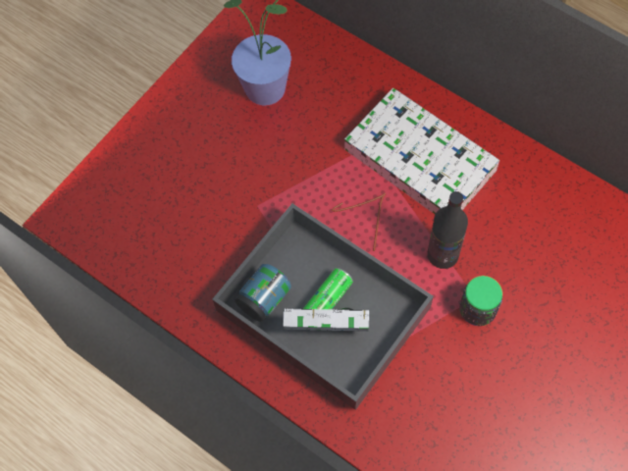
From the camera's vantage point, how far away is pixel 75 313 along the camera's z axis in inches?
87.62

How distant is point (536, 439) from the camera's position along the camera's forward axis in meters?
2.13

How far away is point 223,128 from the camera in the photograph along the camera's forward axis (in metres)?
2.48

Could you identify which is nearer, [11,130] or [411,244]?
[411,244]

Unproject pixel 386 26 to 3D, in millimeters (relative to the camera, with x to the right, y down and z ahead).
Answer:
(184, -532, 2487)

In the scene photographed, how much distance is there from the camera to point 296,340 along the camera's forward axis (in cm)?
224.0

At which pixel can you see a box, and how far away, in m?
[420,153], 2.374 m

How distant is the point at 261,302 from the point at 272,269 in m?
0.08

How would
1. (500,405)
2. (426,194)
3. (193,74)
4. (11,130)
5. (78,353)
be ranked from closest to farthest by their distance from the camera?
(500,405) < (426,194) < (193,74) < (78,353) < (11,130)

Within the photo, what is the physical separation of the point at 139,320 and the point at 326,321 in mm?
521

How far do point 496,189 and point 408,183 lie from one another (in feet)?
0.73

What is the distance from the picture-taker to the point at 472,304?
7.066 ft

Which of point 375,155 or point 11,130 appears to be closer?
point 375,155

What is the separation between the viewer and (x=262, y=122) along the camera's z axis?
2487 millimetres

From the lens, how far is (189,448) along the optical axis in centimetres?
287.0

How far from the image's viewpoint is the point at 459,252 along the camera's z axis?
2.26 meters

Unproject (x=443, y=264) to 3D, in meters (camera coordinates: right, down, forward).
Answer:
(0.302, 0.068, 2.280)

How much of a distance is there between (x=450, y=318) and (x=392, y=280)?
0.531ft

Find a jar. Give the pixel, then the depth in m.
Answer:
(263, 292), 2.198 m
